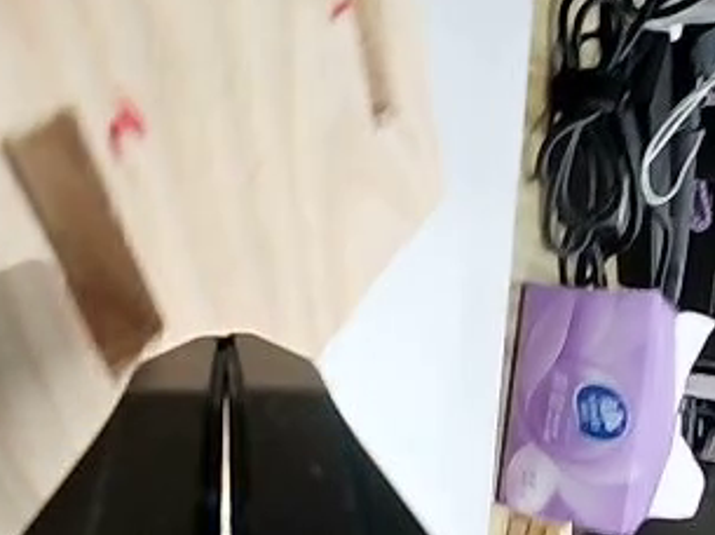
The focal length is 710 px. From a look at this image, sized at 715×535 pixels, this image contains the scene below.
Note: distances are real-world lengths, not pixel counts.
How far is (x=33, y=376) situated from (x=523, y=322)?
320 millimetres

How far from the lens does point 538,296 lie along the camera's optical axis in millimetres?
391

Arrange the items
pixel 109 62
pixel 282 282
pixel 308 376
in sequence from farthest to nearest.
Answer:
pixel 282 282, pixel 109 62, pixel 308 376

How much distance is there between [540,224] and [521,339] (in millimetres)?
67

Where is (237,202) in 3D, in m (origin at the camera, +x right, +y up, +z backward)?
(-0.024, 0.013, -0.142)

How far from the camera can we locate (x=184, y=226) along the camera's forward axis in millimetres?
128

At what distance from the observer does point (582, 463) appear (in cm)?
37.2

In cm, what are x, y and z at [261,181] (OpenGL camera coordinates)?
(-2.0, 1.8, -14.9)

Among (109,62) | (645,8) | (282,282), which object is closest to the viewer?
(109,62)

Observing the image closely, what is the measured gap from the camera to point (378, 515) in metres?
0.066

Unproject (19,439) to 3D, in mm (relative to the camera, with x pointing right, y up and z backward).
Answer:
(-51, -26, -100)

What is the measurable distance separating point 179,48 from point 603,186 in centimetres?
36.2

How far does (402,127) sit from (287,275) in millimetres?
69

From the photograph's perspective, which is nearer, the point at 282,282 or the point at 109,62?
the point at 109,62

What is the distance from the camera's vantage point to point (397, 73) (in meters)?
0.204

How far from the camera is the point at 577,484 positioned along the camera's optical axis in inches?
14.66

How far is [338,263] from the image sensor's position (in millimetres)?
184

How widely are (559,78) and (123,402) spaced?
0.376 m

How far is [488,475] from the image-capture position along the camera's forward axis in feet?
1.135

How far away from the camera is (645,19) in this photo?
478mm

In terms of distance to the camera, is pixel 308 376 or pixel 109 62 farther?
pixel 109 62

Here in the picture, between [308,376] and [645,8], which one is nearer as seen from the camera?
[308,376]

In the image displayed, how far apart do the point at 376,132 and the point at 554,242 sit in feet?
0.847
